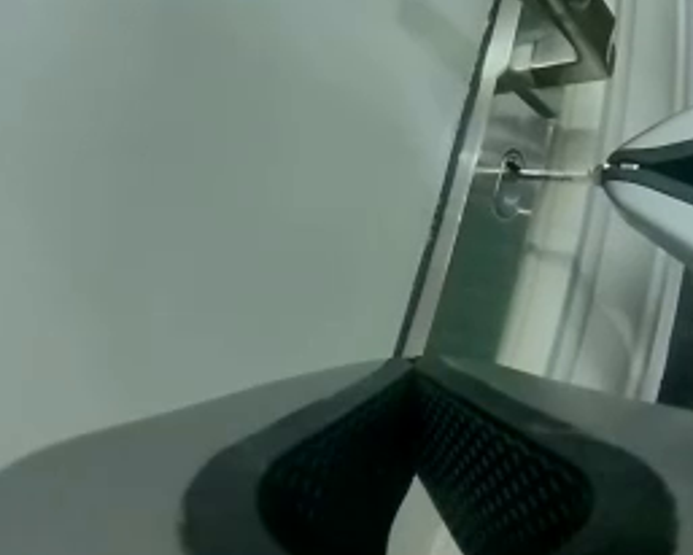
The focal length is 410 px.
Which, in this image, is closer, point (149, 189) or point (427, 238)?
point (149, 189)

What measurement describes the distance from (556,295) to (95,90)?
0.814ft

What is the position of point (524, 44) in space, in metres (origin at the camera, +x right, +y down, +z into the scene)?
(0.096, -0.124, 0.181)

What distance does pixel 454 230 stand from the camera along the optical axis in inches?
7.76

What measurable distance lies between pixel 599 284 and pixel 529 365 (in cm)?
7.1

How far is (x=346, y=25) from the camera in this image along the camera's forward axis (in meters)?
0.150

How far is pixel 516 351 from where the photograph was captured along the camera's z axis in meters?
0.238

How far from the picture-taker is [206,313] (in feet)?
0.505

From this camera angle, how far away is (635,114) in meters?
0.228

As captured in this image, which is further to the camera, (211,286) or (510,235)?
(510,235)

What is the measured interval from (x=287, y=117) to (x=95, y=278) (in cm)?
8.9

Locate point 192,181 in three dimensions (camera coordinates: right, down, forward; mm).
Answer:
(-55, -32, 139)

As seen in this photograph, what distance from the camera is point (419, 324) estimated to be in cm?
20.2

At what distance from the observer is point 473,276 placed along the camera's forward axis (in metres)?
0.209

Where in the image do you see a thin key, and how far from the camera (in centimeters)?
(554,176), 22.3 centimeters

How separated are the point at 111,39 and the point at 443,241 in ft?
0.540

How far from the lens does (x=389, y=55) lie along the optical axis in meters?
0.163

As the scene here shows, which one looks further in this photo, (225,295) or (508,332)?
(508,332)
